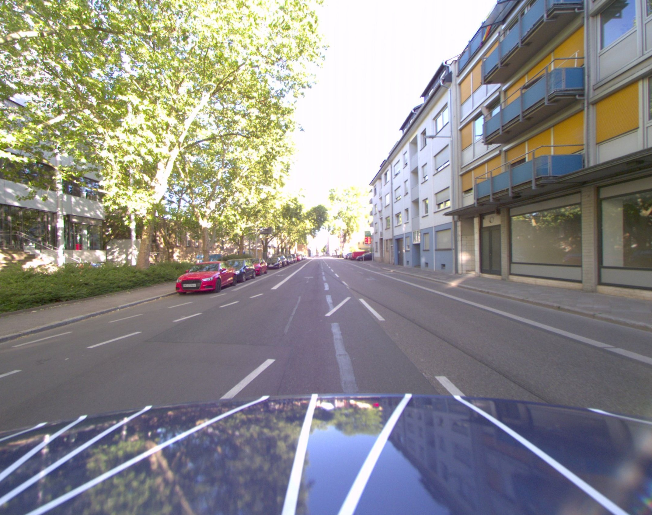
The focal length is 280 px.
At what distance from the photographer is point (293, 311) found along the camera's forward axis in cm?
827

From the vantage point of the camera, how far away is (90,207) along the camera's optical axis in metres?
25.2

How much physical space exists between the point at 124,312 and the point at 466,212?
16170mm

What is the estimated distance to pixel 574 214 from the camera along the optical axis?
460 inches

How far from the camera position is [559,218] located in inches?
515

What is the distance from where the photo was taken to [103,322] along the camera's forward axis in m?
7.65

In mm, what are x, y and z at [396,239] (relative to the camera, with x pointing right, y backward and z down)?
(8058, -32236, -2104)

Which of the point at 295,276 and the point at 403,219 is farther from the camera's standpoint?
the point at 403,219

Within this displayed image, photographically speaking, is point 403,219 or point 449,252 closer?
point 449,252

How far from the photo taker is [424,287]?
1336 centimetres

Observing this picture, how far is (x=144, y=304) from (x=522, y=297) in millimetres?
13577

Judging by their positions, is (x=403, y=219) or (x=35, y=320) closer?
(x=35, y=320)

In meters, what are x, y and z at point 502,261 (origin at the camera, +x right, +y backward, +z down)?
(8.30, -13.48, 0.19)

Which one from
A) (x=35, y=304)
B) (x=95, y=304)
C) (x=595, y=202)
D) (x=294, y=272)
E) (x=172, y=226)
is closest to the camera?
(x=35, y=304)

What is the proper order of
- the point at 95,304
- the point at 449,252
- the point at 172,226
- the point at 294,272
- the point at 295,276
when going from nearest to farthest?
the point at 95,304
the point at 449,252
the point at 295,276
the point at 294,272
the point at 172,226

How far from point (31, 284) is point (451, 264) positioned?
20.5 metres

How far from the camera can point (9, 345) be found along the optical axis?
5.67 meters

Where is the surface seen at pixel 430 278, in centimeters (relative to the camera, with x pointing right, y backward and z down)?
(634, -1720, 125)

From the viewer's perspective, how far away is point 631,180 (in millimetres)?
7998

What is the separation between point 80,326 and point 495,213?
1683 cm

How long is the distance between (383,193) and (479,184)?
2276cm

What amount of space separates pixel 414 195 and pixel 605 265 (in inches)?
696

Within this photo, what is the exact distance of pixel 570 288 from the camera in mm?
10067
